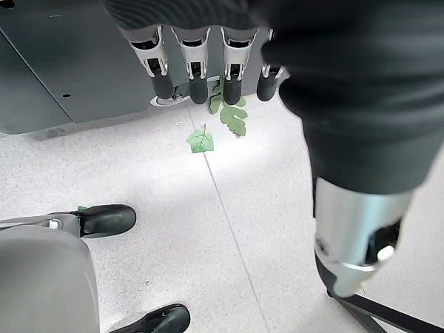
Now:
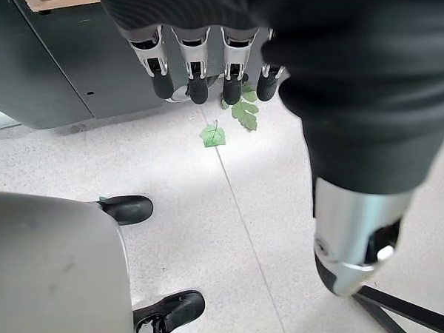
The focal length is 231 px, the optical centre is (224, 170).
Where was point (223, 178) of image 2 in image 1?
[211, 185]
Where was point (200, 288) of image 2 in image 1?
[186, 301]
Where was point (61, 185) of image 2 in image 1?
[35, 193]
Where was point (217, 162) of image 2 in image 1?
[205, 168]
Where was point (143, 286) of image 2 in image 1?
[125, 301]
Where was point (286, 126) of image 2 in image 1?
[275, 131]
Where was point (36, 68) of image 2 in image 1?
[3, 68]
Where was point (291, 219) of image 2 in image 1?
[280, 226]
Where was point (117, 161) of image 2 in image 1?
[98, 168]
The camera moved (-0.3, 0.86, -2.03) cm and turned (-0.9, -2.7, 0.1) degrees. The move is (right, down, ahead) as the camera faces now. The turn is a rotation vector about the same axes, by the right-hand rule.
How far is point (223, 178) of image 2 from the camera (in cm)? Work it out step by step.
In image 1: (211, 185)
Lens distortion: small
Without the rotation = (211, 185) rotated by (0.9, 2.7, -0.1) degrees = (222, 181)
Disparity in y = 181 − 178 = 3 px, too small to triangulate
Depth by eye ≈ 68.0 cm
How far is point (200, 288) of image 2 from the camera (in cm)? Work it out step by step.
In image 1: (186, 301)
Lens distortion: small
Without the rotation = (186, 301) rotated by (0.9, 2.7, -0.1) degrees = (198, 295)
Disparity in y = 295 − 288 = 7 px, too small to triangulate
Depth by eye ≈ 58.9 cm
